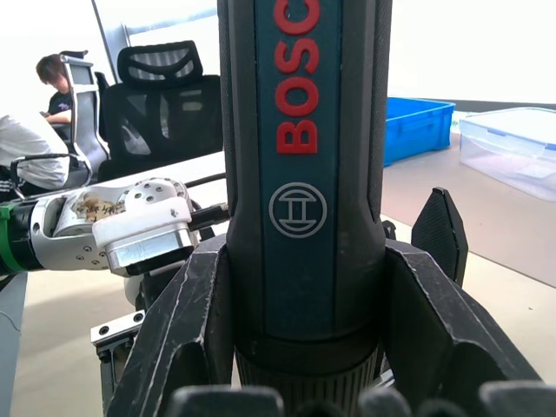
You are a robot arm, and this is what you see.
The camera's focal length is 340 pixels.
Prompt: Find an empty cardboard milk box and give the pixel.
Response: The camera can't see the empty cardboard milk box from here.

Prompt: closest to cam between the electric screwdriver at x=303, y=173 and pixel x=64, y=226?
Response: the electric screwdriver at x=303, y=173

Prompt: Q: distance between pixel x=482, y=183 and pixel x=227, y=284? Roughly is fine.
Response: Around 48cm, point to point.

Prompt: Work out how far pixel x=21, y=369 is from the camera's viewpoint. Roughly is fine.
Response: I'd say 25cm.

